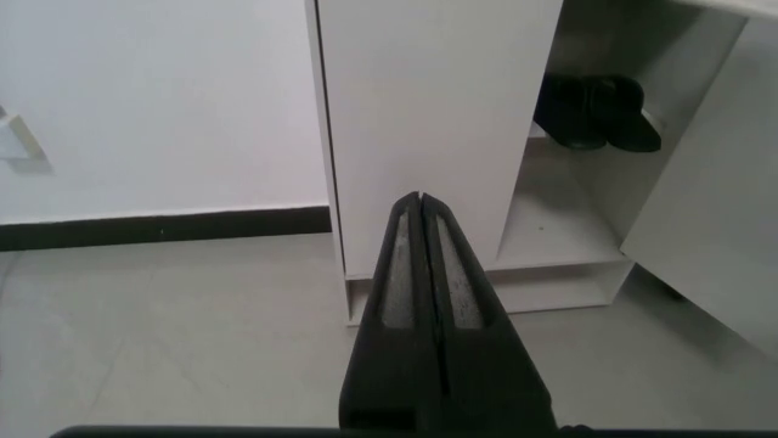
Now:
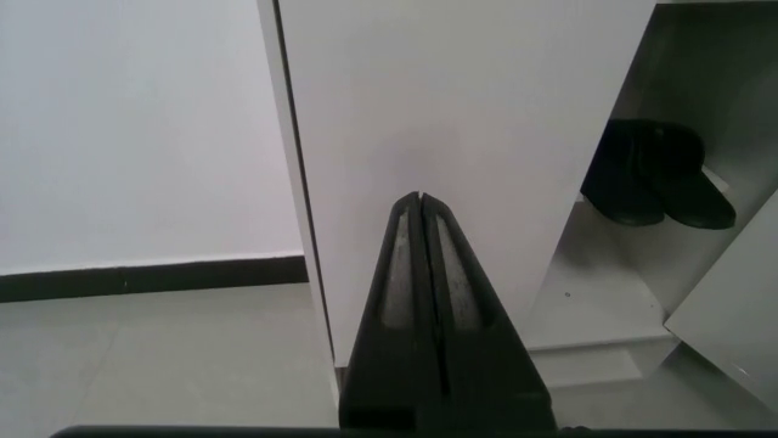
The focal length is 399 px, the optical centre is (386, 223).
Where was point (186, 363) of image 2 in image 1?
[220, 294]
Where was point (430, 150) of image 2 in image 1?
[424, 77]
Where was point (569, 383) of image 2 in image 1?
[539, 308]
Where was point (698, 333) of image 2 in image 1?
[643, 250]
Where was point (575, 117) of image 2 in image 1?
[526, 54]
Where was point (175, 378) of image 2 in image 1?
[211, 305]
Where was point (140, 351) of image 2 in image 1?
[179, 285]
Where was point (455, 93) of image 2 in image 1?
[440, 33]
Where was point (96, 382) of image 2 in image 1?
[145, 308]
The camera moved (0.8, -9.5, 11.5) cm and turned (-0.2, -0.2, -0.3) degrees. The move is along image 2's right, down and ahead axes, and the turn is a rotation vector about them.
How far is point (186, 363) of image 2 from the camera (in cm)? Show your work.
In image 1: (220, 294)
Lens distortion: small
With the camera's turn undone = (220, 294) rotated by (0.2, 0.2, 0.3) degrees = (221, 292)
Shift in y = 292 - 363 = -71 px
Pixels from centre = 292 - 223 = 69 px
Depth = (focal length * move down - pixels from centre * move ahead) / shift = (399 * (-9.5) - 69 * 11.5) / (-71) = (-3790.5 - 793.5) / (-71) = -4584 / (-71) = 64.6 cm
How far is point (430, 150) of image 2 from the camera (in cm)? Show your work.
In image 1: (424, 77)
Lens distortion: small
With the camera's turn undone = (424, 77) rotated by (0.2, 0.2, 0.3) degrees = (426, 76)
Shift in y = 76 - 150 = -74 px
Pixels from centre = 76 - 223 = -147 px
Depth = (focal length * move down - pixels from centre * move ahead) / shift = (399 * (-9.5) - (-147) * 11.5) / (-74) = (-3790.5 - (-1690.5)) / (-74) = -2100 / (-74) = 28.4 cm
